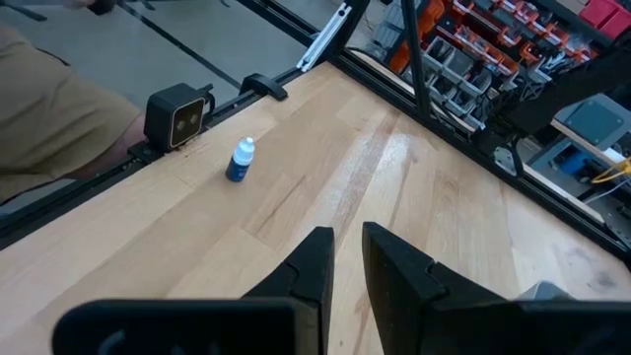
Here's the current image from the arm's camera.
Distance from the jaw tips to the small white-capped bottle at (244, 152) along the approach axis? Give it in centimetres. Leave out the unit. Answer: 18.3
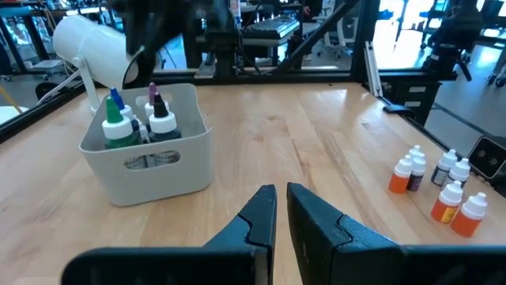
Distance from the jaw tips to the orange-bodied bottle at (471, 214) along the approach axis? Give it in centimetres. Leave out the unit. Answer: 11.3
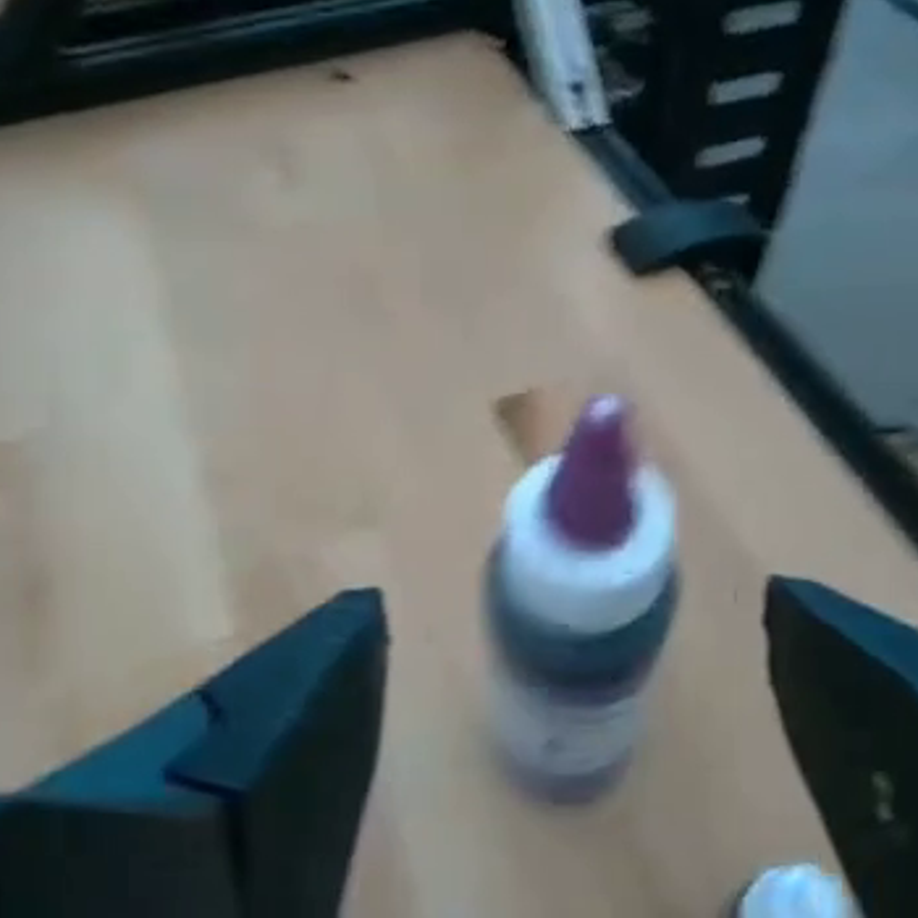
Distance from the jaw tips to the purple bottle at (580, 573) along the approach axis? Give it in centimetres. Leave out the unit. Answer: 2.4
